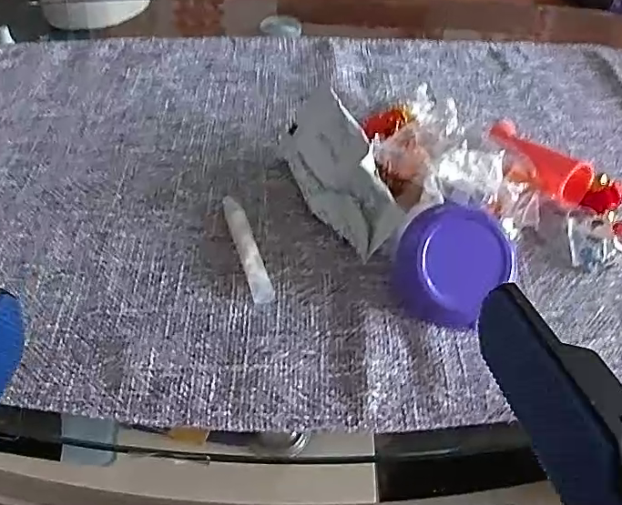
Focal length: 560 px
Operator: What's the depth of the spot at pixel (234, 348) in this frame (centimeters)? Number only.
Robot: 31.1
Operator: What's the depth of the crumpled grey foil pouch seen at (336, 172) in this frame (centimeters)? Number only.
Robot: 36.7
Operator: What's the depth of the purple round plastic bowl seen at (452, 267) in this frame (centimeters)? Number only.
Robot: 31.6
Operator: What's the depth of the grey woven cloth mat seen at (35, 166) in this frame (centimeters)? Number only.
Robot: 39.6
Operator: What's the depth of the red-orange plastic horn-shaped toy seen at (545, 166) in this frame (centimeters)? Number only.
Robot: 37.3
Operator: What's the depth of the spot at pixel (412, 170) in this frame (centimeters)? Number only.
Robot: 35.5
